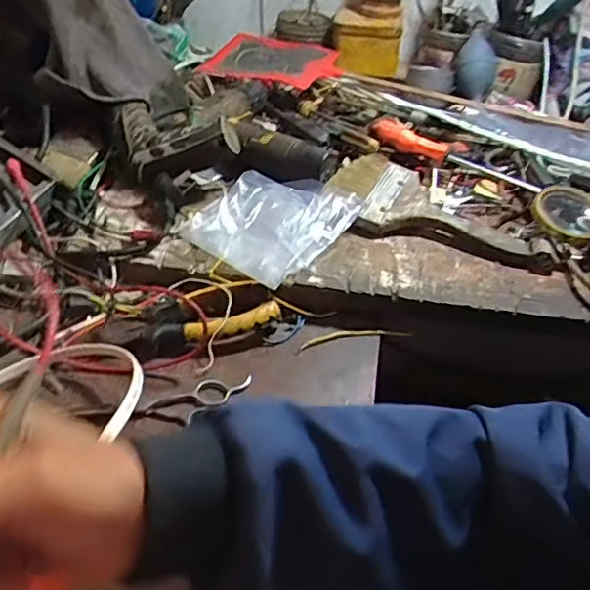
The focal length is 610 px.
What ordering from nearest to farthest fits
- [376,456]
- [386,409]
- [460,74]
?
[376,456] → [386,409] → [460,74]

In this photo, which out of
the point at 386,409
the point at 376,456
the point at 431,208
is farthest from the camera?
the point at 431,208

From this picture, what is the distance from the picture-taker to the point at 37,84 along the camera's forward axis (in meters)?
0.639

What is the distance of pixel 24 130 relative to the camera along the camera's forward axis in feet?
2.204

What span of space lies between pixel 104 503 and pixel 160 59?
0.618 m

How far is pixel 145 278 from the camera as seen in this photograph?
0.540 m

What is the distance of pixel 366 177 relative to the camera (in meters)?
0.623

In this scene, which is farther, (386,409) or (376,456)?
(386,409)

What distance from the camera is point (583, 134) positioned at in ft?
2.402

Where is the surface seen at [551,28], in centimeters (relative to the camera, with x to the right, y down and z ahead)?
(35.0, -36.3, 83.2)

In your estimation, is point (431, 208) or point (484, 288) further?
point (431, 208)

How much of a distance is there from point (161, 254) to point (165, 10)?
0.505 m

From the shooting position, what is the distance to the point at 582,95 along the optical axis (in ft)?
2.767

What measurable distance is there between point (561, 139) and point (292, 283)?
41.1cm

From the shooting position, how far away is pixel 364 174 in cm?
62.8

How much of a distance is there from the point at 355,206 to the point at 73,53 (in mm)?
332

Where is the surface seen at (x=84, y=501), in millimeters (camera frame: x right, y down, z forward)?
(-85, 83, 246)

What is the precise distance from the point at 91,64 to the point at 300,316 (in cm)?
36.4

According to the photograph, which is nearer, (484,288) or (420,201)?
(484,288)

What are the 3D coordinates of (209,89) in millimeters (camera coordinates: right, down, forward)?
(-111, -267, 793)

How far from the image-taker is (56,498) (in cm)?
24.0

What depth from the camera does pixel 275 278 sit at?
521 mm

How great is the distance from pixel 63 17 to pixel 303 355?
42.5cm
